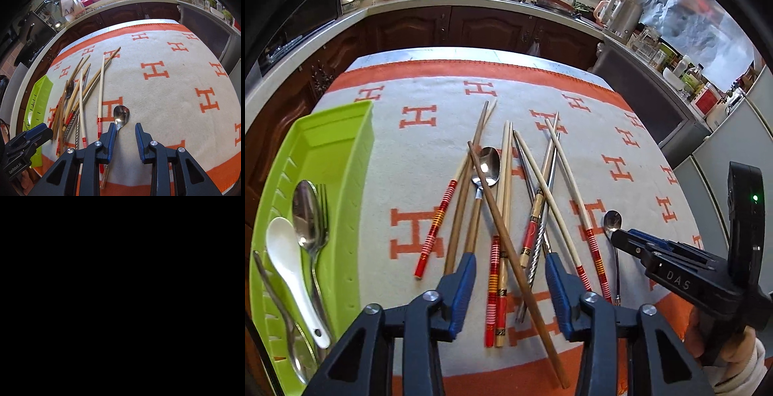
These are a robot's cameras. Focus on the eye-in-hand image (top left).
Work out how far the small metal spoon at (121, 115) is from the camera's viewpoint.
13.9 centimetres
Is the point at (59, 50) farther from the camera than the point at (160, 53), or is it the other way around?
the point at (59, 50)
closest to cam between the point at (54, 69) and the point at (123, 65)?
the point at (123, 65)
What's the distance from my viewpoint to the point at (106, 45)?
24.3 centimetres
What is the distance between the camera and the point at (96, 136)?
14.1 centimetres
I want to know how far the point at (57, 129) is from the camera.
16.9 centimetres
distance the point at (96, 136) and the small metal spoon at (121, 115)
5.5 centimetres
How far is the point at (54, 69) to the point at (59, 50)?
42.8 centimetres
